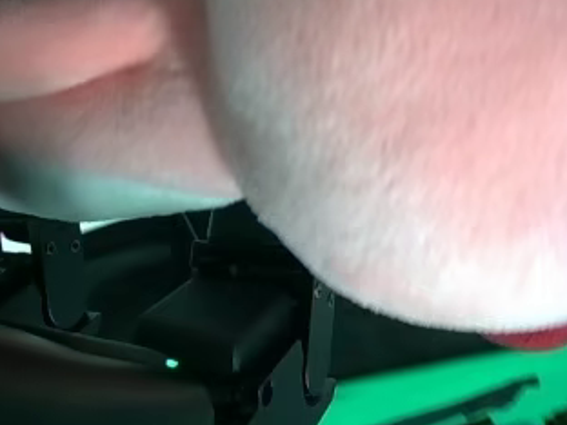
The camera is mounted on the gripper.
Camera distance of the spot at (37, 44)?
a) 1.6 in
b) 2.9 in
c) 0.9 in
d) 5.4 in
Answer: b
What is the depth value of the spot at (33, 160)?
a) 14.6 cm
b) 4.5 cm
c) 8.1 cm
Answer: c
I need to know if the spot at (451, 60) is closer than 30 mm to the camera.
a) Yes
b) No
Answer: b
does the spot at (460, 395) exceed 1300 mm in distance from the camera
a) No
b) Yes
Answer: a
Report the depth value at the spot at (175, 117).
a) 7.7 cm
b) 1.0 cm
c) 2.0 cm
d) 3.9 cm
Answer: a
